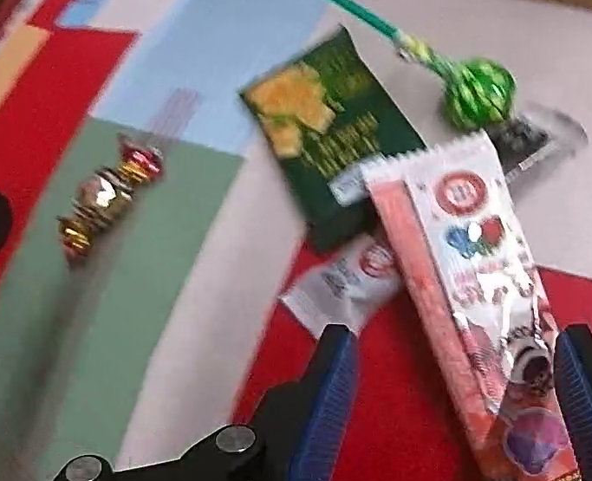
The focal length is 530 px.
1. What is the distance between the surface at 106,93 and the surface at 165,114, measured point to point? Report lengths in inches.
2.0
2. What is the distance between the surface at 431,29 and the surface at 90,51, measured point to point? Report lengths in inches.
7.8
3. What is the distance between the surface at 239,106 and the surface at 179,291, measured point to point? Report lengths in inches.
3.2
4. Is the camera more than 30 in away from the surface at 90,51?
no
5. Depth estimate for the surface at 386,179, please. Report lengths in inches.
6.0
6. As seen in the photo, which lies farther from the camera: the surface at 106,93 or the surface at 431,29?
surface at 106,93
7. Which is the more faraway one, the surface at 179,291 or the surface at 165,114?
surface at 165,114
